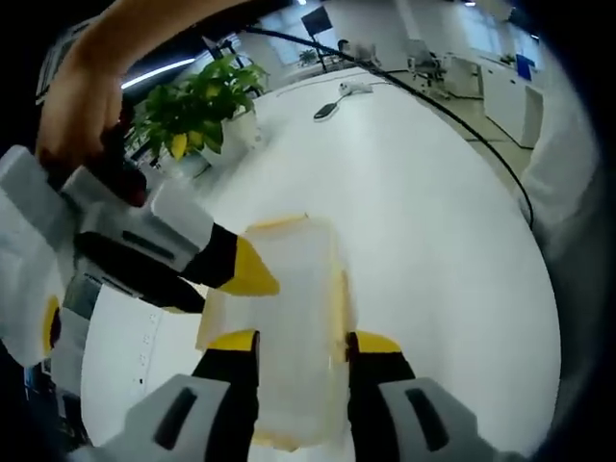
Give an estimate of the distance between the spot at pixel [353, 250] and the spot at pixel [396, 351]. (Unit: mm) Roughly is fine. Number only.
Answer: 152
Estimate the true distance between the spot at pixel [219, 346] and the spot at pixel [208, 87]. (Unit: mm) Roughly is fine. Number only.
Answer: 515
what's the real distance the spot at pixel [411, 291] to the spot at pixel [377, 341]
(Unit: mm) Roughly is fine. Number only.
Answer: 107
